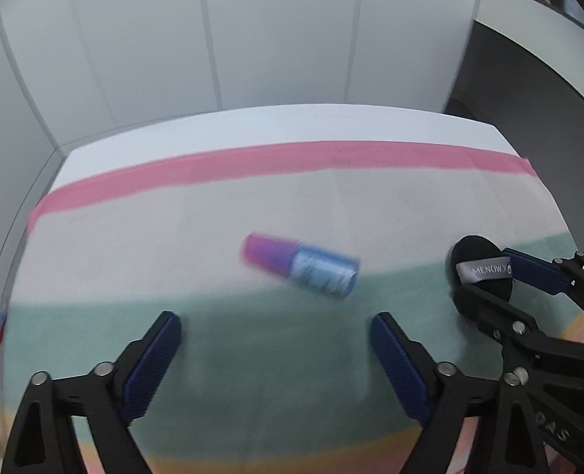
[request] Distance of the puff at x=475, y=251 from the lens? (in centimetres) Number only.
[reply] 13.3
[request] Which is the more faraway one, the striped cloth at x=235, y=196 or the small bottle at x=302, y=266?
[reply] striped cloth
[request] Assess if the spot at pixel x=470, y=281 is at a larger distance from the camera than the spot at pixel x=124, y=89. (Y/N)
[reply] N
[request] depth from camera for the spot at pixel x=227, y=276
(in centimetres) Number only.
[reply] 13.2
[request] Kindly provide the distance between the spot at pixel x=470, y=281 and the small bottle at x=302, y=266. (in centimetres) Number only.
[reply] 9.9
